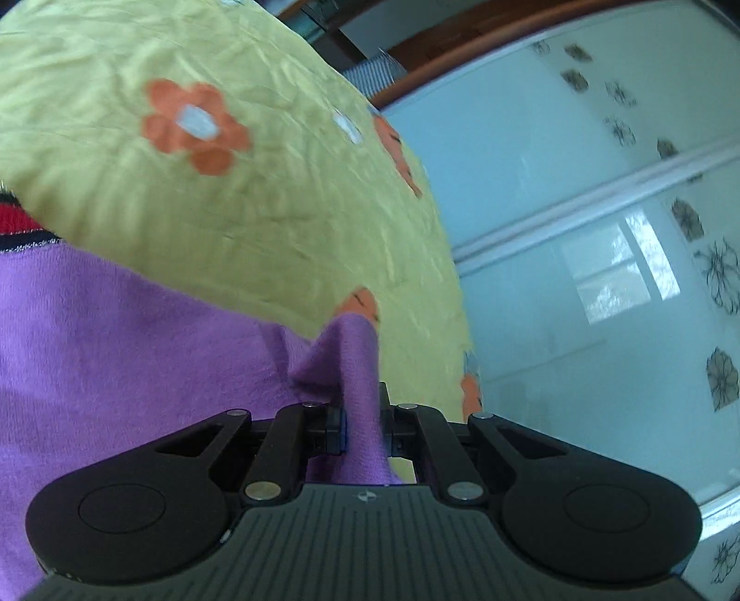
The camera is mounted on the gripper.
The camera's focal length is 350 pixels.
Point to a purple sweater, then give the depth in inches.
(114, 351), 4.6 in

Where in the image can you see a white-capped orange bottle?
Not in the image.

Locate a yellow bedspread with one point.
(258, 193)

